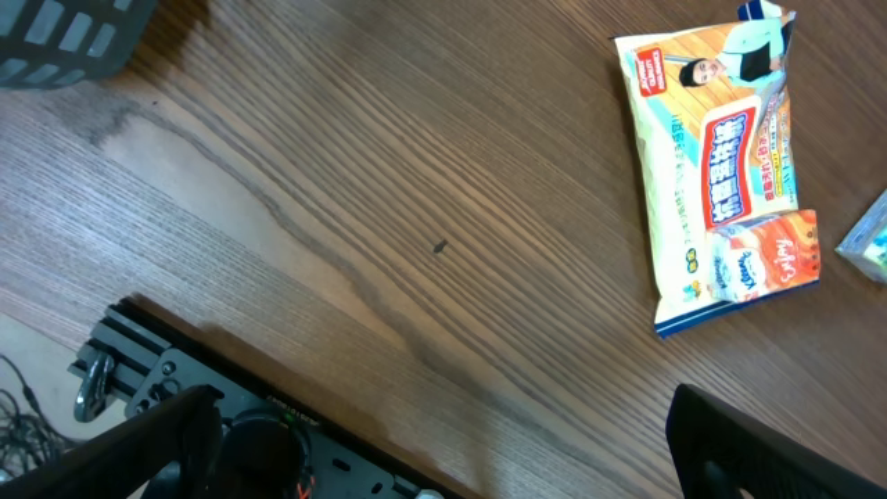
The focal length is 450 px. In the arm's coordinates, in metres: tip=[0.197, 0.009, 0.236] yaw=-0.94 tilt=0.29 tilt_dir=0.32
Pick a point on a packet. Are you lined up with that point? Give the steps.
Packet: at (703, 74)
Where the gripper would land: (413, 234)
Offset right in the picture ≈ 0.185 m
Offset up in the picture ≈ 0.111 m
Picture right, in the arm's axes = (cos(yaw), sin(yaw)) = (cos(-0.94), sin(-0.94)) = (0.590, -0.808)
Picture up, in the arm's axes = (-sin(yaw), cos(yaw)) = (0.808, 0.590)
Move = offset right × picture right + offset up × picture up = 0.185 × (0.590, -0.808) + 0.111 × (0.808, 0.590) = (0.199, -0.084) m
New position = tip + move = (0.197, 0.009) + (0.199, -0.084) = (0.396, -0.075) m
Length of the move = √(0.199² + (-0.084)²) = 0.216 m
Lined up (within 0.02 m)? 0.216 ≥ 0.02, so no
